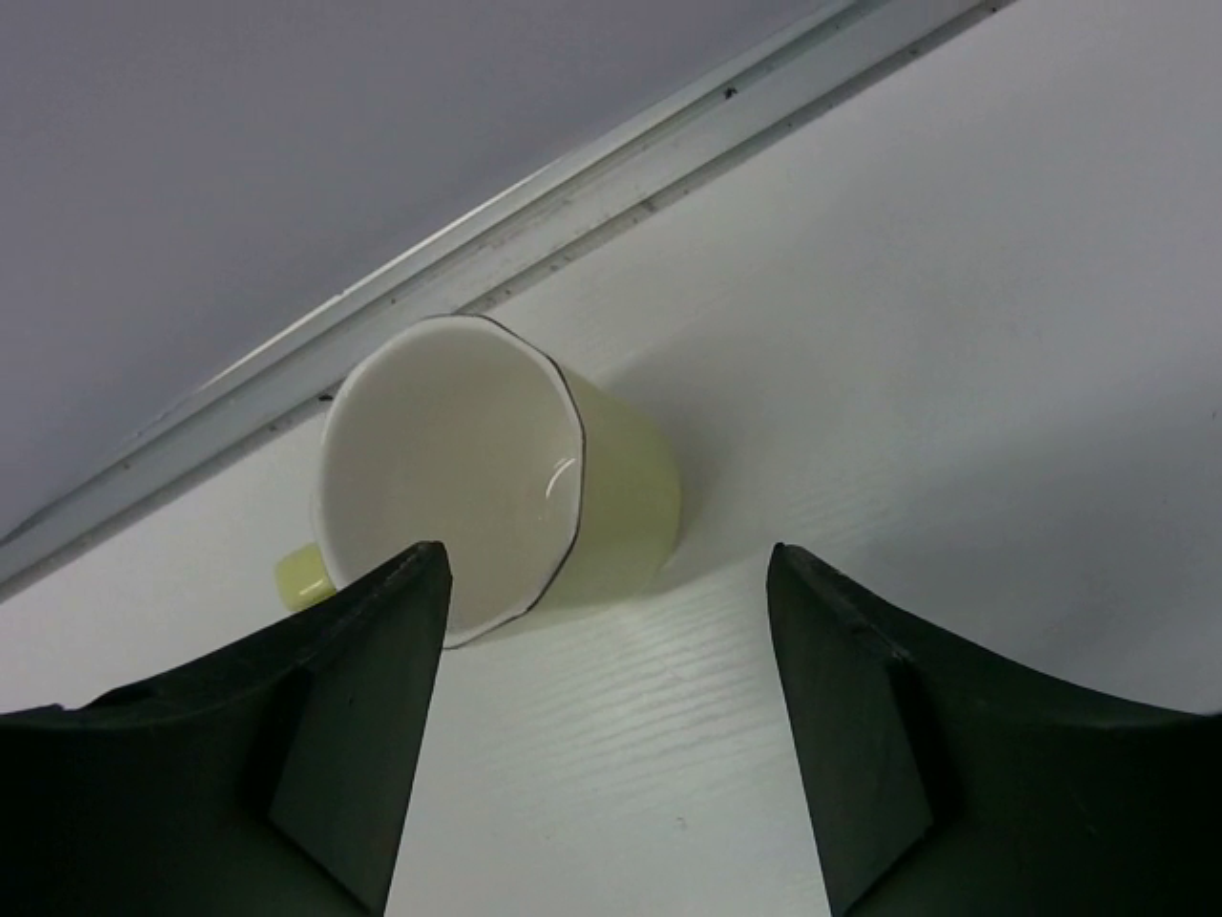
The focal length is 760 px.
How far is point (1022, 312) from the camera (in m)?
0.25
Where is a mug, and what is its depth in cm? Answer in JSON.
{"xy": [464, 440], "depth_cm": 22.1}
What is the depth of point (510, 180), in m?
0.33
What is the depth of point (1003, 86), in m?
0.26
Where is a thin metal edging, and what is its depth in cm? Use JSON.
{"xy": [596, 191], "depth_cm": 32.2}
